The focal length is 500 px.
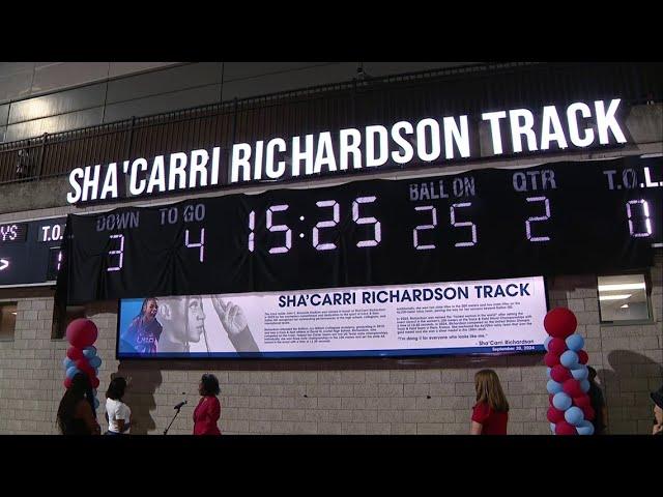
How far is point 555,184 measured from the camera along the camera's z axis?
668cm

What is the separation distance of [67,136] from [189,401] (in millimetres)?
6593

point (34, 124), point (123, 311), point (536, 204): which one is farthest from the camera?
point (34, 124)

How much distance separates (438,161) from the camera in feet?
25.2

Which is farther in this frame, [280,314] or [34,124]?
[34,124]

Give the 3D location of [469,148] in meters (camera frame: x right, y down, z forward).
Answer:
(2.12, -1.53, 7.61)

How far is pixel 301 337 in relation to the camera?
7.47m

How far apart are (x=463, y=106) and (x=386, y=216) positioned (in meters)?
2.55

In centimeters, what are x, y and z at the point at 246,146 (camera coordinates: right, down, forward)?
(-149, -178, 864)

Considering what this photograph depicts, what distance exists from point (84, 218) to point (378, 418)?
6198 millimetres

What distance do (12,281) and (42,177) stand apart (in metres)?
2.30

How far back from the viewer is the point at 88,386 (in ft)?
17.1

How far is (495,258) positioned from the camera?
6699 mm

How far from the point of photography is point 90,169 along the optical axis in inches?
377

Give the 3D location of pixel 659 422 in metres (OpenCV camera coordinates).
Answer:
(2.91, 1.55, 4.40)

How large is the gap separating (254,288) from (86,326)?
276cm

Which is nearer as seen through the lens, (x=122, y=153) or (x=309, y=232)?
(x=309, y=232)

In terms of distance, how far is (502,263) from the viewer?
262 inches

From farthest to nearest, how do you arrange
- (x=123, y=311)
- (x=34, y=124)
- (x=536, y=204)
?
(x=34, y=124), (x=123, y=311), (x=536, y=204)

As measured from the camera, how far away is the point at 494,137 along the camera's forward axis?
750 cm

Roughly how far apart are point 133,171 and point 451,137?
5829 mm

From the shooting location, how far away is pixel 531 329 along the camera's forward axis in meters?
6.65

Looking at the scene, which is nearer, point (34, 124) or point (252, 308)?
point (252, 308)
